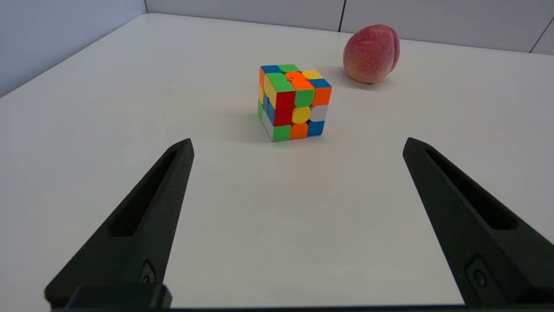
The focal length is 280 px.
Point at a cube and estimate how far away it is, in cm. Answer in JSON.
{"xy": [295, 90], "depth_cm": 25.0}
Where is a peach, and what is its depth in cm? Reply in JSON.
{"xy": [372, 49], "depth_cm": 35.5}
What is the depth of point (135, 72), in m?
0.375
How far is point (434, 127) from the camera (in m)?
0.329
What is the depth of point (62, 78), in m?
0.346
